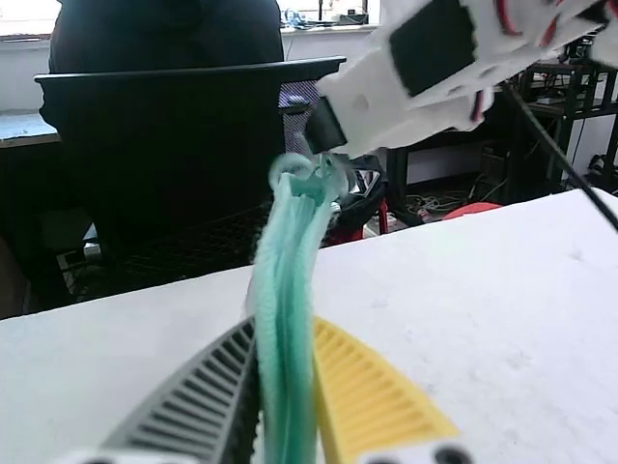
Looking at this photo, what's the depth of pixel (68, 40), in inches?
Around 23.0 inches.
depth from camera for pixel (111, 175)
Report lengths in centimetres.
The depth is 65.7 centimetres.
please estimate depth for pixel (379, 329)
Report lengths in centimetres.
Maybe 36.7 centimetres.
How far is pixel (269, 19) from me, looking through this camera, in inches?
26.5 inches, roughly.
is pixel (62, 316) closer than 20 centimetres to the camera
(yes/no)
no
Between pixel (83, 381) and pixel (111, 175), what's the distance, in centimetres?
Roughly 40.0 centimetres.
